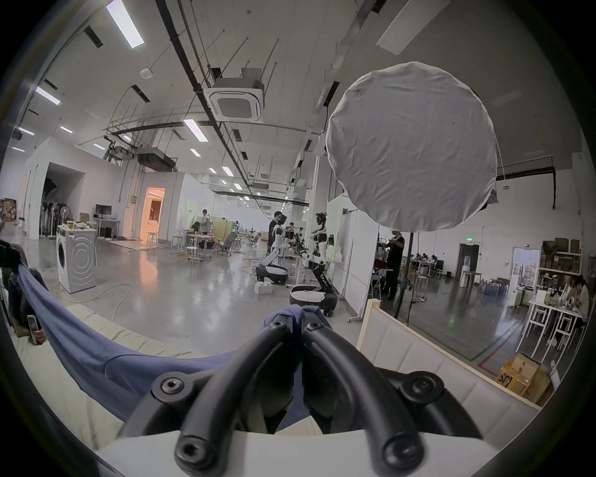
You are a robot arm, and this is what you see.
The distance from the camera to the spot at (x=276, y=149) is 6.50 m.
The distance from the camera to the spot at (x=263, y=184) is 6.97 m.
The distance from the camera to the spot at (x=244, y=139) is 6.15 m.
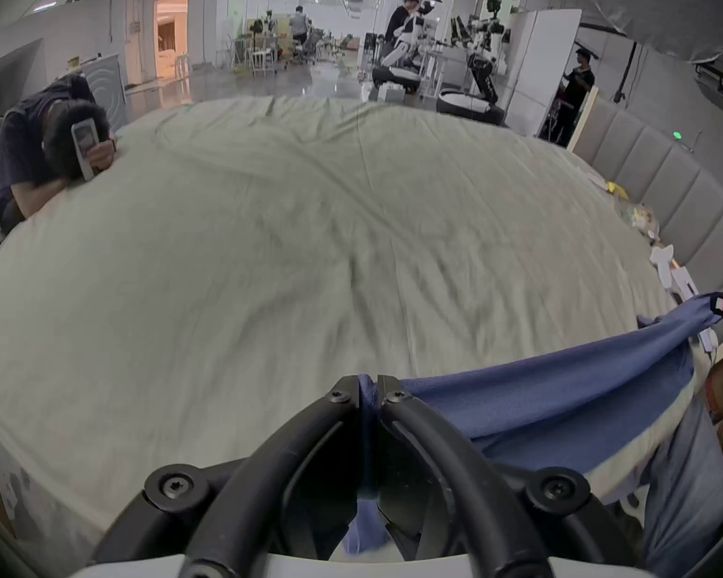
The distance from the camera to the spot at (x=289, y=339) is 0.23 m.
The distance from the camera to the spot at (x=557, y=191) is 0.55 m.
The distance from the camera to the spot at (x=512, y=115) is 2.54 m.
